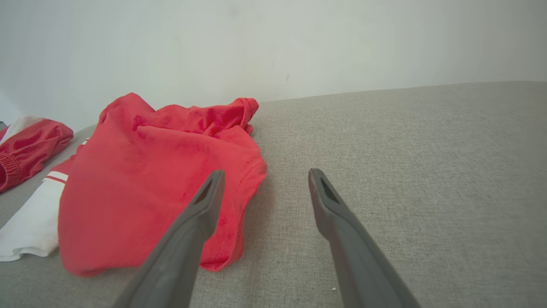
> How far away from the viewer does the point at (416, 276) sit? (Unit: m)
0.134 m
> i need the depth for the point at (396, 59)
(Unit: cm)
47.0 cm
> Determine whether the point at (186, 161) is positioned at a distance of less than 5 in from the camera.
No
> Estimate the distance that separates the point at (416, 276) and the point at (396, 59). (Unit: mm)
500 mm
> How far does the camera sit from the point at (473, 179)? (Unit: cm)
17.5 cm
